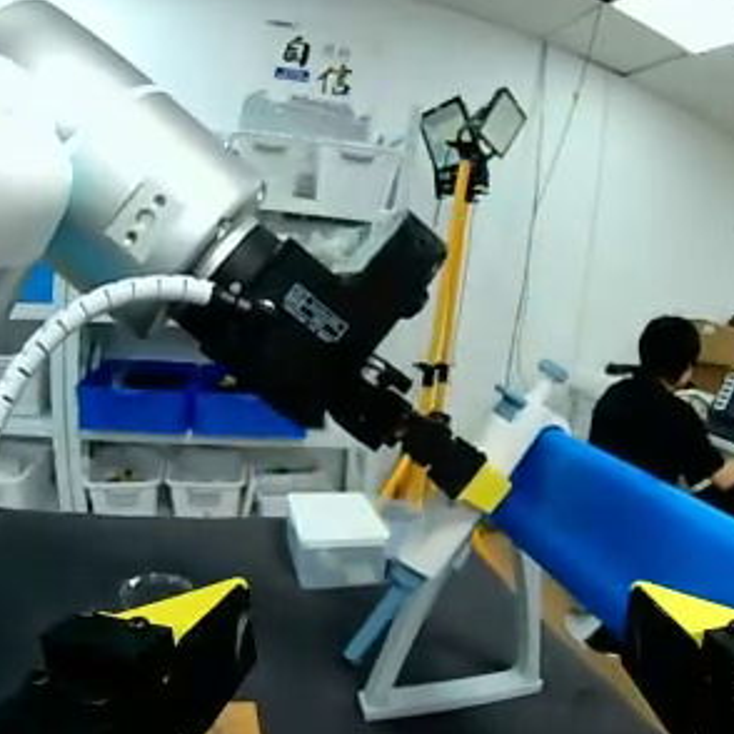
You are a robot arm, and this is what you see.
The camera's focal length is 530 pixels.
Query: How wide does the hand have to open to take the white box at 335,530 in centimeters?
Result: 10.9 cm
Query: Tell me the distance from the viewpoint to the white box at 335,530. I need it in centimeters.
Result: 57.3 cm
